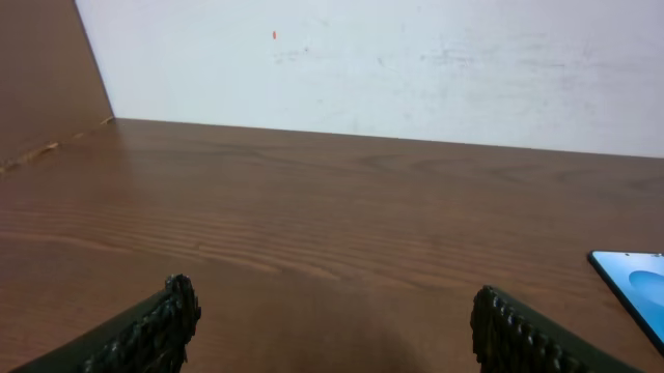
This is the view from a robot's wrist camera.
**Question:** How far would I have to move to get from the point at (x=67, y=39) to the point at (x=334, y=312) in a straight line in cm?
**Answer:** 66.9 centimetres

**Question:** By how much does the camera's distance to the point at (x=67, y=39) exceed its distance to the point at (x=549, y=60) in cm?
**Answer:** 7.8 centimetres

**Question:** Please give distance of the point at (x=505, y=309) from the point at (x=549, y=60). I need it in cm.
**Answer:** 56.3 centimetres

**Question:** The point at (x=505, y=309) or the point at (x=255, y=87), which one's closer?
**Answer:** The point at (x=505, y=309)

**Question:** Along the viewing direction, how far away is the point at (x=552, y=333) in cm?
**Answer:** 6.8 centimetres

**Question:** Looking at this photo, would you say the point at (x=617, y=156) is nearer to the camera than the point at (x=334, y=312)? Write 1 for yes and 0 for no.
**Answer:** 0

